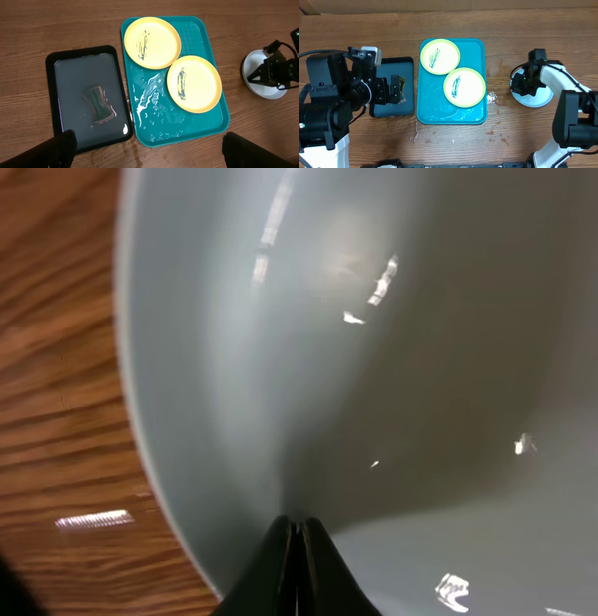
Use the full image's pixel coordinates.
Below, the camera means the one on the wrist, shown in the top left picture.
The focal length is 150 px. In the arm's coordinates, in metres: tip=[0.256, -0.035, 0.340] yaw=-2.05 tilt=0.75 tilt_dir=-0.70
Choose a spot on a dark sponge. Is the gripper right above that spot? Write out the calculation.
Dark sponge: pixel (99, 105)
Going straight down, the gripper lands at: (125, 128)
Offset right in the image ≈ -0.075 m
Offset up in the image ≈ 0.062 m
Image right, in the arm's axes = (cos(yaw), sin(yaw)) = (cos(-2.05), sin(-2.05)) = (-0.461, -0.887)
Image up, in the arm's axes = (-sin(yaw), cos(yaw)) = (0.887, -0.461)
Move = offset right × image right + offset up × image up = -0.075 × (-0.461, -0.887) + 0.062 × (0.887, -0.461) = (0.090, 0.038) m
Target = tip + move = (0.256, -0.035) + (0.090, 0.038) = (0.346, 0.003) m
Length of the move = √(0.090² + 0.038²) = 0.098 m
Lined up (within 0.02 m)? 0.098 ≥ 0.02, so no
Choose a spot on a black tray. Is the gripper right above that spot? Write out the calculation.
Black tray: pixel (75, 75)
Going straight down, the gripper lands at: (125, 128)
Offset right in the image ≈ -0.149 m
Offset up in the image ≈ 0.145 m
Image right, in the arm's axes = (cos(yaw), sin(yaw)) = (cos(-2.05), sin(-2.05)) = (-0.461, -0.887)
Image up, in the arm's axes = (-sin(yaw), cos(yaw)) = (0.887, -0.461)
Move = offset right × image right + offset up × image up = -0.149 × (-0.461, -0.887) + 0.145 × (0.887, -0.461) = (0.197, 0.065) m
Target = tip + move = (0.256, -0.035) + (0.197, 0.065) = (0.453, 0.030) m
Length of the move = √(0.197² + 0.065²) = 0.207 m
Lined up (within 0.02 m)? 0.207 ≥ 0.02, so no
